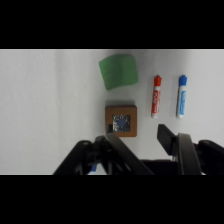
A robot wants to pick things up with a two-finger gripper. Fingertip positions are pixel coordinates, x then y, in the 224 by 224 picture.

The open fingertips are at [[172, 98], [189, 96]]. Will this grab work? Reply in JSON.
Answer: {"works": true}

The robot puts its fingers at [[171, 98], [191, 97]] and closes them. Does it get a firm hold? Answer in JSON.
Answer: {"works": true}

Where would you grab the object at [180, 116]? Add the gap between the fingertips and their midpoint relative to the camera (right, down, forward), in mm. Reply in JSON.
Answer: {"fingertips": [[174, 97], [187, 97]], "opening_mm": 41, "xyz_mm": [212, -50, 373]}

